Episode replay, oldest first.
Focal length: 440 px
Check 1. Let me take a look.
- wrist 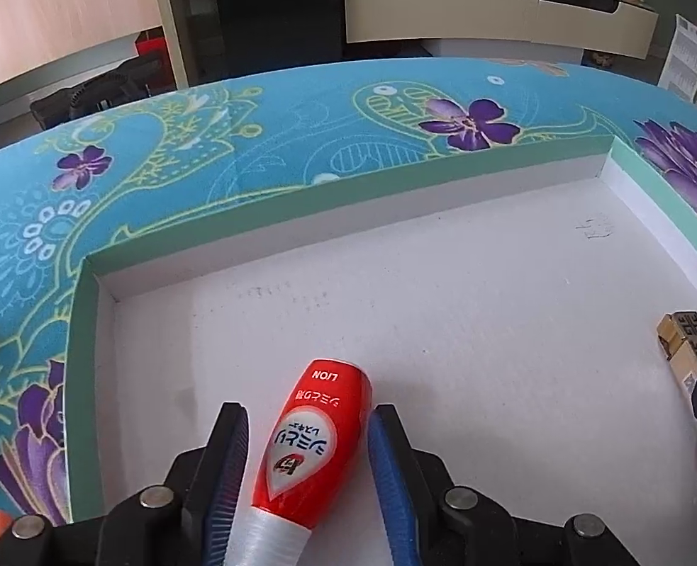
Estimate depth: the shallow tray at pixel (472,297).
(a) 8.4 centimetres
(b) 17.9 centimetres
b
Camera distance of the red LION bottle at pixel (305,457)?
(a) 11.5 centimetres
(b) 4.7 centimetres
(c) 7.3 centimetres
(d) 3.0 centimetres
a
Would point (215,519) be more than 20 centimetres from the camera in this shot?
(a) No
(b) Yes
a
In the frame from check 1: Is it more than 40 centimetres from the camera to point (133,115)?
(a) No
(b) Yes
a
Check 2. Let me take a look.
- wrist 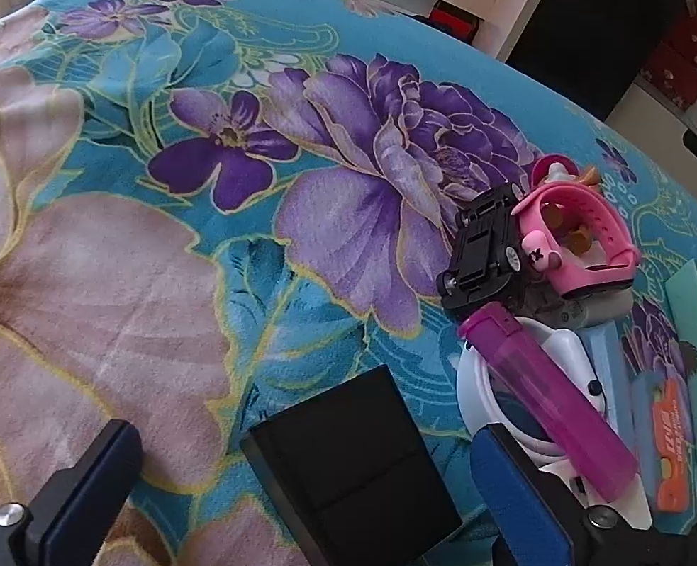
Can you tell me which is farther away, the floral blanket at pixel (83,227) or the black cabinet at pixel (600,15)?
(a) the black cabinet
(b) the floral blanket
a
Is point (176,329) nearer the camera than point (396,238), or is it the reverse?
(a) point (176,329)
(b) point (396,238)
a
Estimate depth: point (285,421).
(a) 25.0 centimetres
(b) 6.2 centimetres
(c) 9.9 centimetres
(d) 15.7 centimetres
c
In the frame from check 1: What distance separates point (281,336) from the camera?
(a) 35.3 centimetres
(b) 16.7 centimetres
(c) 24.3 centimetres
b
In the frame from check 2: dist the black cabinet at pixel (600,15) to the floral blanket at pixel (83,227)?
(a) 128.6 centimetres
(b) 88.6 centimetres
a
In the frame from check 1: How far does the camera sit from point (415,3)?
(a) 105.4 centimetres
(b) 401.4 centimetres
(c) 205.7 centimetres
a
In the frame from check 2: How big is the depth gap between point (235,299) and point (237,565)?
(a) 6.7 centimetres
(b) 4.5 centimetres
b
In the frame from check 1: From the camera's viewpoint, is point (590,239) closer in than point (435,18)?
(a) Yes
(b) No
a
